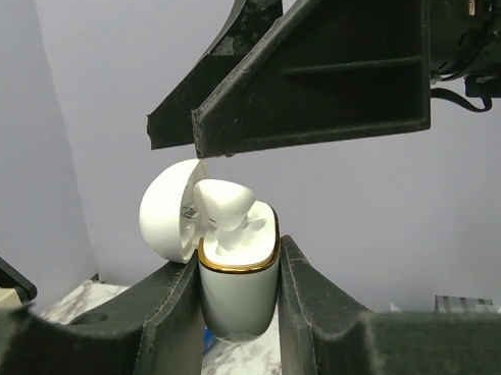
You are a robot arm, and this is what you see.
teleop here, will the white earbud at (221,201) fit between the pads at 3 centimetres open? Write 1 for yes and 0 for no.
1
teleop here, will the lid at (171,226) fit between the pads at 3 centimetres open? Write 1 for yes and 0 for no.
1
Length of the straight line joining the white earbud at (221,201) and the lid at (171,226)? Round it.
2 centimetres
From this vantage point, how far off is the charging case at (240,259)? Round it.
10 centimetres
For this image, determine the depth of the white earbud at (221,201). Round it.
11 centimetres
